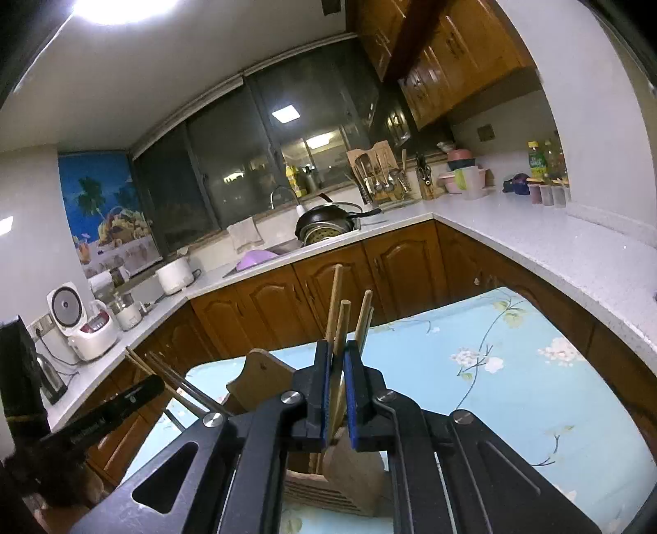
Input: 0.5 m — is point (x=423, y=89) closer than that to the camera?
Output: nope
Input: Measure the straight-line distance from point (x=341, y=334) to point (x=423, y=89).
Output: approx. 1.4 m
Input: closer to camera: point (x=331, y=165) or point (x=341, y=334)?
Output: point (x=341, y=334)
Input: Distance from camera to point (x=283, y=168): does it exceed 4 m?
Output: nope
Input: Do you think point (x=408, y=154) or point (x=282, y=401) is closer to the camera?
Output: point (x=282, y=401)
